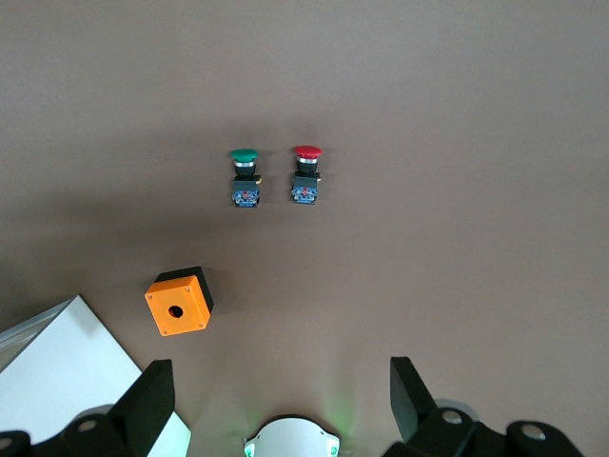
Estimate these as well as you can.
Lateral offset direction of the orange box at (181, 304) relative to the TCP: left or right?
Left
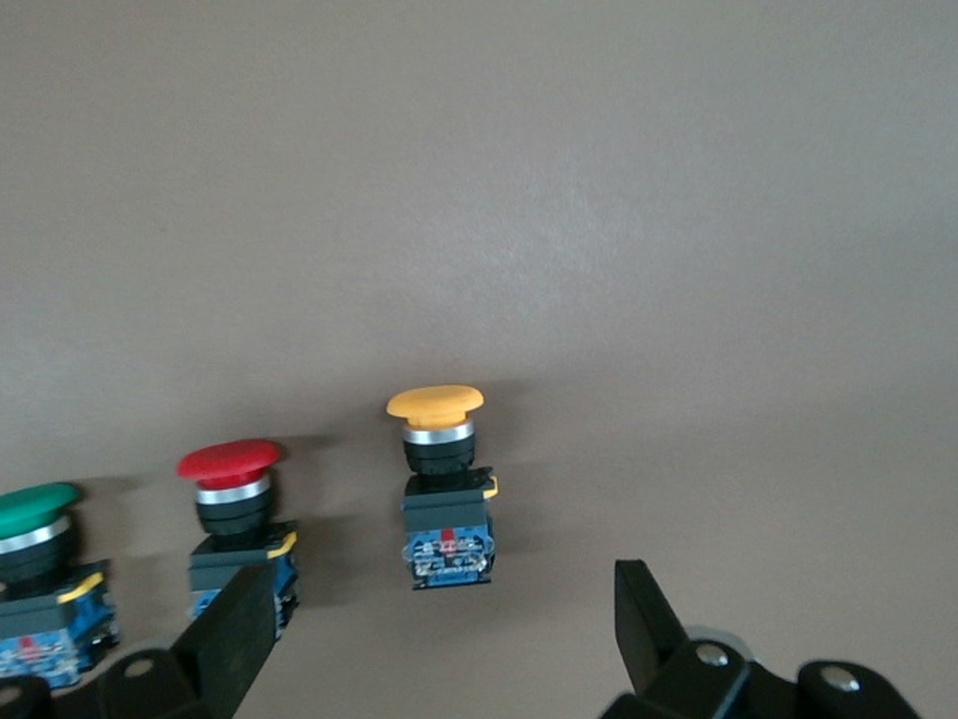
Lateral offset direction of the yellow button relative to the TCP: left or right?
Left
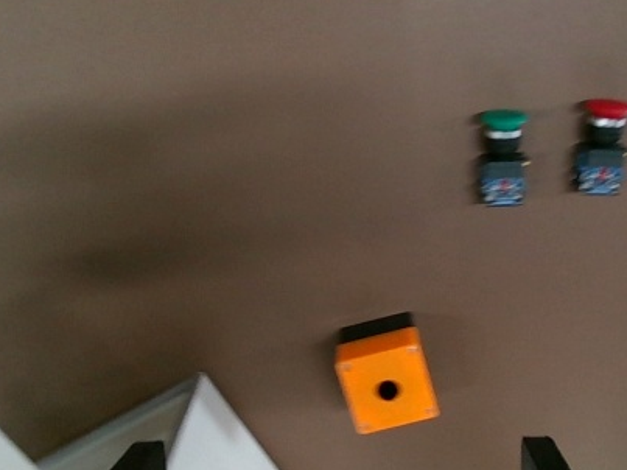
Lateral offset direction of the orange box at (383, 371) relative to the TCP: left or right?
Right
